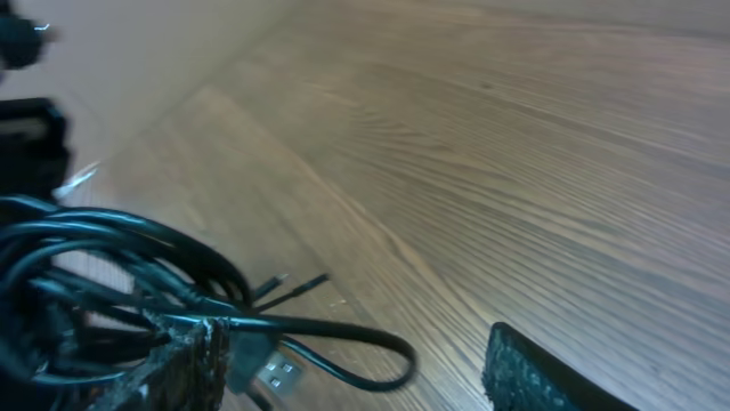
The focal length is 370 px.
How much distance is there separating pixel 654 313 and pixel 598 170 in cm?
13.6

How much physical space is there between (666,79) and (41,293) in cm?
51.5

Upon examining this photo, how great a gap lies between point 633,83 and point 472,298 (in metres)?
0.290

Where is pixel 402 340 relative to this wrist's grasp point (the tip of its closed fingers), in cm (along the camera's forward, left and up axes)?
(22.1, -3.5, -8.2)

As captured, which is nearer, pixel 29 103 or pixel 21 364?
pixel 21 364

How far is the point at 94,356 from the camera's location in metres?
0.149

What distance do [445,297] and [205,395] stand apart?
0.270 meters

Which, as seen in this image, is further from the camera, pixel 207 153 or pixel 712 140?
pixel 207 153

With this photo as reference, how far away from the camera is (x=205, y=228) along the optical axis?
52.0 cm

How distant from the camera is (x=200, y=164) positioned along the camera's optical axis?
0.641m

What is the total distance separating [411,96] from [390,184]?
15.9 cm

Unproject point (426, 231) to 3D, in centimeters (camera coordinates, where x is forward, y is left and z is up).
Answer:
(37.4, -6.5, -2.8)

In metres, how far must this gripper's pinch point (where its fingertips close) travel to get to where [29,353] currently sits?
0.135

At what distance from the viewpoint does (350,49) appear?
68.2 cm

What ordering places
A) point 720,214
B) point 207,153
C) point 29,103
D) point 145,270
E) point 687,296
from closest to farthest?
1. point 145,270
2. point 29,103
3. point 687,296
4. point 720,214
5. point 207,153

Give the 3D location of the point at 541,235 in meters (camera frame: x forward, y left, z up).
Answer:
(0.323, -0.158, -0.028)

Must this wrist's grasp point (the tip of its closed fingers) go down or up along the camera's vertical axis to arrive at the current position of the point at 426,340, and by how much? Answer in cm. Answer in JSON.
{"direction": "down", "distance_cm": 8.0}

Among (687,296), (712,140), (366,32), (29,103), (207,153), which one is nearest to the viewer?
(29,103)

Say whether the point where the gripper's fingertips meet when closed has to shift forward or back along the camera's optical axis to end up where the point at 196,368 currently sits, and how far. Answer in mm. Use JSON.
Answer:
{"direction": "back", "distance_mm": 21}

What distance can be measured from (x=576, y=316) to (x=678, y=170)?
160 mm

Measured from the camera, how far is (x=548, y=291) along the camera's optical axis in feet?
0.963

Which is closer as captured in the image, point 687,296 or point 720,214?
point 687,296

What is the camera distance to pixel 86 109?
2.497 ft

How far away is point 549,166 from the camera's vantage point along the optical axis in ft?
1.193

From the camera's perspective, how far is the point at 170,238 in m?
0.132

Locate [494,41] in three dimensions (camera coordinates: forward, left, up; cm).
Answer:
(52.4, -18.9, 23.0)

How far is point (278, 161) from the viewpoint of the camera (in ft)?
1.806
